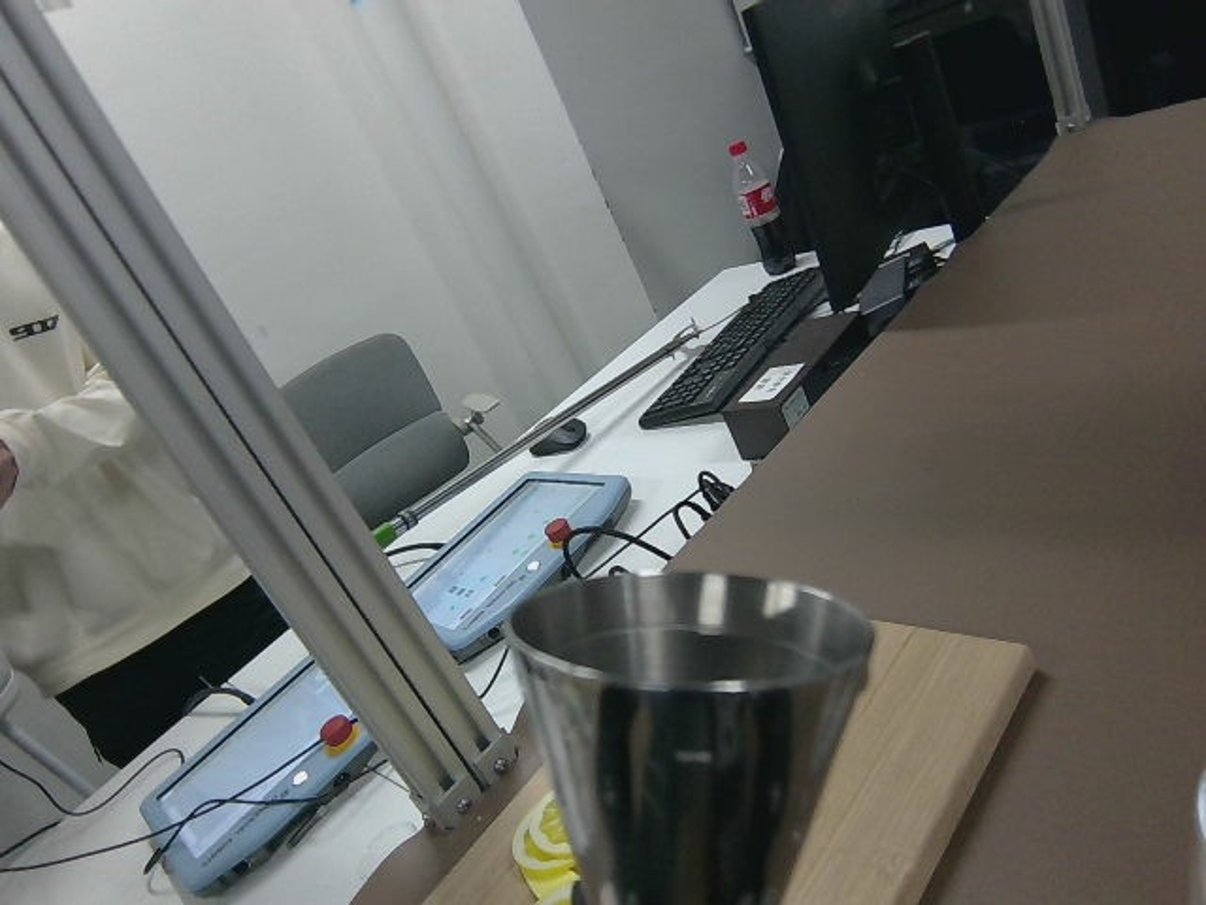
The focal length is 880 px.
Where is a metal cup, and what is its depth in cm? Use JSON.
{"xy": [692, 696], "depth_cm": 17.8}
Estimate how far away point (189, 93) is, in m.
2.333
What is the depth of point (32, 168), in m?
0.405
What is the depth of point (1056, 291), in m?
0.819
